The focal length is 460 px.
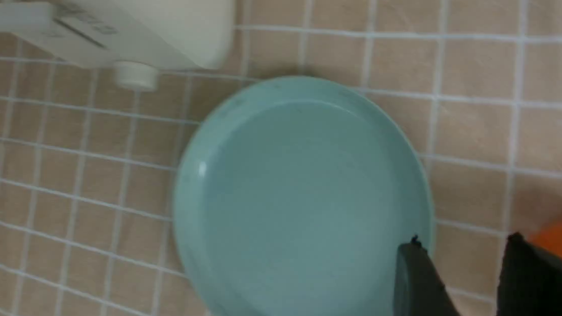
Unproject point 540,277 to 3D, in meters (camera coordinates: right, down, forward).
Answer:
(0.052, 0.024, 0.091)

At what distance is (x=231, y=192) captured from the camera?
1.161ft

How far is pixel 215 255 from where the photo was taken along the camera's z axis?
0.352m

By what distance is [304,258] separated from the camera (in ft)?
1.074

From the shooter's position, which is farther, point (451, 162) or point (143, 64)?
point (143, 64)

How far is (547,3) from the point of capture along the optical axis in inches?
11.64

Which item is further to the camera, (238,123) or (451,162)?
(238,123)

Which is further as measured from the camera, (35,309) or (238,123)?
(35,309)

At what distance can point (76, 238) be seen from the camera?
16.13 inches

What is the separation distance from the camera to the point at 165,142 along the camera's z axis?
388mm

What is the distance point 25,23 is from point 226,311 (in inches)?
8.89

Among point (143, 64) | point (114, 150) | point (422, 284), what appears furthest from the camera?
point (114, 150)

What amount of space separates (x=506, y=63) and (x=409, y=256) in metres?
0.245

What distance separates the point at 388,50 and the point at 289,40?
0.078 m

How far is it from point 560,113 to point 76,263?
39.2cm

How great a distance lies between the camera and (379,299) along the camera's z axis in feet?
0.998

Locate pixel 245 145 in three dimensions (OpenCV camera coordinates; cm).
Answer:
(-2.8, -1.0, 35.5)

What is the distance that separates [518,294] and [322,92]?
0.242 metres

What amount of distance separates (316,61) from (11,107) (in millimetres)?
316

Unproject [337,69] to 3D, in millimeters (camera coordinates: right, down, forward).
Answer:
(42, -66, 341)

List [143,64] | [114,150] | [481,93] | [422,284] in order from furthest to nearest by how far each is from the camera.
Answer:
[114,150] → [143,64] → [481,93] → [422,284]

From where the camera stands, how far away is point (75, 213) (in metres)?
0.414

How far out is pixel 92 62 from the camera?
1.157 ft
